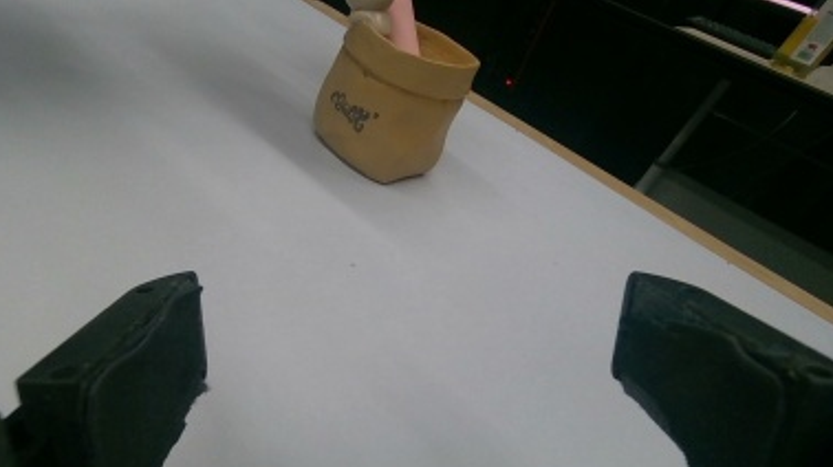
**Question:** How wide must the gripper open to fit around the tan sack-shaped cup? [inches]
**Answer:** 3.0in

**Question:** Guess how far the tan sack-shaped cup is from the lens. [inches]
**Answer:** 10.1in

